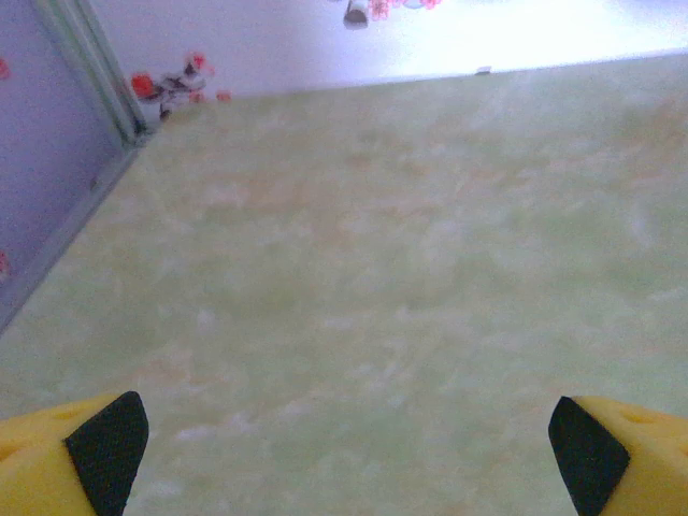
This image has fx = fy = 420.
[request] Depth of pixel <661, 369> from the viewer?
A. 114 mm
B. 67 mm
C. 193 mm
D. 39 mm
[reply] C
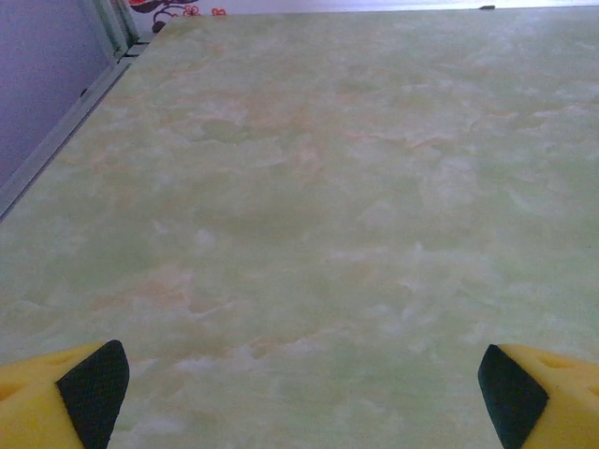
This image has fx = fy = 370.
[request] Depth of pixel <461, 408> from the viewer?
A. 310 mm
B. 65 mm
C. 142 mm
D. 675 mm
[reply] C
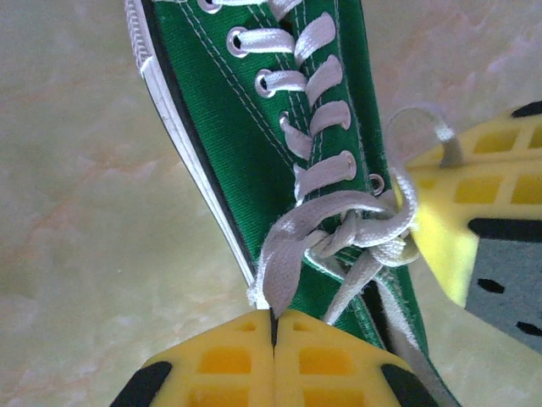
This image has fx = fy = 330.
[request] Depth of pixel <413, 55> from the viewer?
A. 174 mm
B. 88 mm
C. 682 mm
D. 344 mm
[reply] A
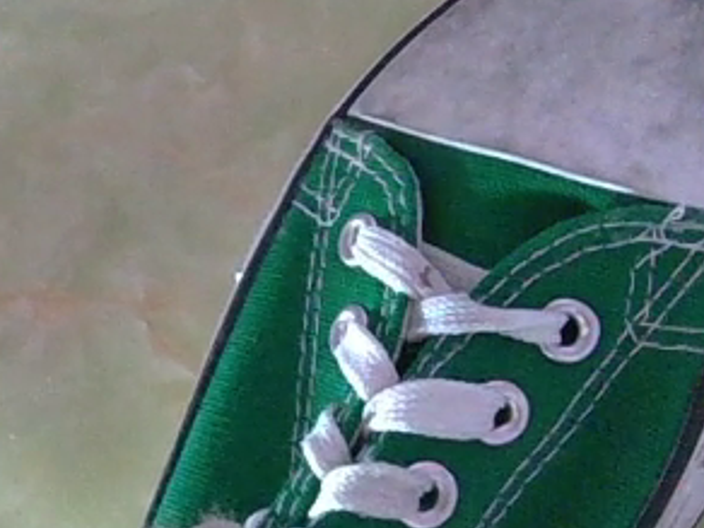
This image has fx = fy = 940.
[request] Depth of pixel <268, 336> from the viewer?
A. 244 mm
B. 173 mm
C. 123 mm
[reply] B
